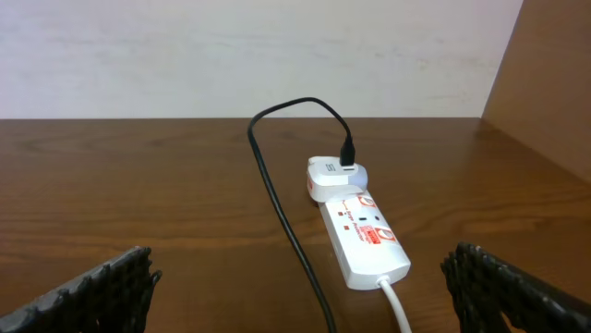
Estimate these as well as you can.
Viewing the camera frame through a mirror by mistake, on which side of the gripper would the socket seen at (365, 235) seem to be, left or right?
Left.
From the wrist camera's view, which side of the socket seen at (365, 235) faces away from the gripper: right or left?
Right.
